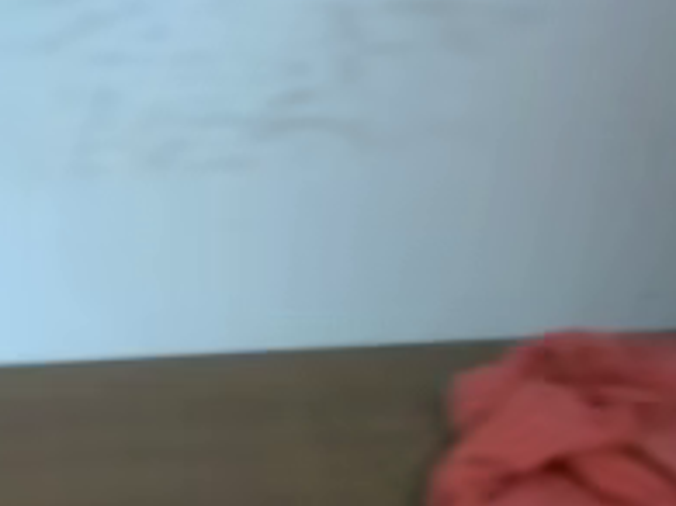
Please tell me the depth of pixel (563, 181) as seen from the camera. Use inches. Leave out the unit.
26.5
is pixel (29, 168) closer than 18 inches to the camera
no
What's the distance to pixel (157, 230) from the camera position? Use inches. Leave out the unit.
24.9
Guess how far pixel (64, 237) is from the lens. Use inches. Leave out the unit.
24.4
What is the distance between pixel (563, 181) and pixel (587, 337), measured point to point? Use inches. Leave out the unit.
4.6
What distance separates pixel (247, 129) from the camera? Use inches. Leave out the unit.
24.6
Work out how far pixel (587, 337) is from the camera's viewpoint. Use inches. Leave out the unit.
23.2
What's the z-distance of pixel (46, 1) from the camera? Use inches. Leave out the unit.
22.6
